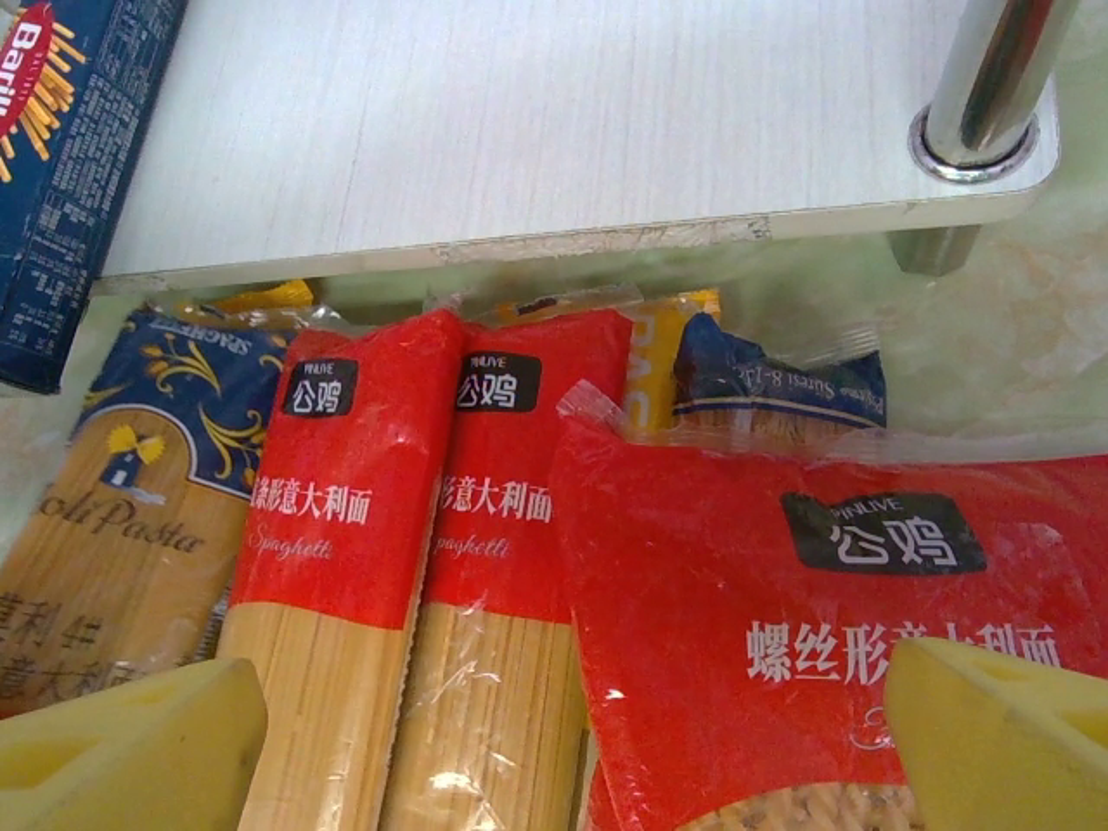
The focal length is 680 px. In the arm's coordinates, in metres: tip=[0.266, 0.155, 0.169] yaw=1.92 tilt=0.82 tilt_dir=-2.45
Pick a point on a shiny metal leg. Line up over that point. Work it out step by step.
Shiny metal leg: at (975, 134)
Going straight down, the gripper lands at: (677, 665)
Error right in the image: about 0.088 m
Error up in the image: about 0.130 m
Image right, in the arm's axes = (cos(yaw), sin(yaw)) = (cos(1.92), sin(1.92)) = (-0.342, 0.940)
Image up, in the arm's axes = (-sin(yaw), cos(yaw)) = (-0.940, -0.342)
Move = error right * image right + error up * image up = 0.088 * (-0.342, 0.940) + 0.130 * (-0.940, -0.342) = (-0.152, 0.038) m
New position = tip + move = (0.266, 0.155) + (-0.152, 0.038) = (0.114, 0.193) m
Length of the move = sqrt((-0.152)^2 + 0.038^2) = 0.157 m
Lined up before the move (within 0.02 m)? 0.157 >= 0.02, so no
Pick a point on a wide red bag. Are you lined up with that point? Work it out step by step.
Wide red bag: at (748, 589)
Going straight down, the gripper lands at: (677, 665)
Error right in the image: about 0.018 m
Error up in the image: about 0.016 m
Image right, in the arm's axes = (cos(yaw), sin(yaw)) = (cos(1.92), sin(1.92)) = (-0.342, 0.940)
Image up, in the arm's axes = (-sin(yaw), cos(yaw)) = (-0.940, -0.342)
Move = error right * image right + error up * image up = 0.018 * (-0.342, 0.940) + 0.016 * (-0.940, -0.342) = (-0.021, 0.011) m
New position = tip + move = (0.266, 0.155) + (-0.021, 0.011) = (0.245, 0.166) m
Length of the move = sqrt((-0.021)^2 + 0.011^2) = 0.024 m
Lined up (within 0.02 m)? 0.024 >= 0.02, so no
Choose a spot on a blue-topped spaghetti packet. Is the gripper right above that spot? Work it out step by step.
Blue-topped spaghetti packet: at (736, 393)
Going straight down, the gripper lands at: (677, 665)
Error right in the image: about 0.017 m
Error up in the image: about 0.078 m
Image right, in the arm's axes = (cos(yaw), sin(yaw)) = (cos(1.92), sin(1.92)) = (-0.342, 0.940)
Image up, in the arm's axes = (-sin(yaw), cos(yaw)) = (-0.940, -0.342)
Move = error right * image right + error up * image up = 0.017 * (-0.342, 0.940) + 0.078 * (-0.940, -0.342) = (-0.079, -0.011) m
New position = tip + move = (0.266, 0.155) + (-0.079, -0.011) = (0.187, 0.144) m
Length of the move = sqrt((-0.079)^2 + (-0.011)^2) = 0.080 m
Lined up (within 0.02 m)? 0.080 >= 0.02, so no
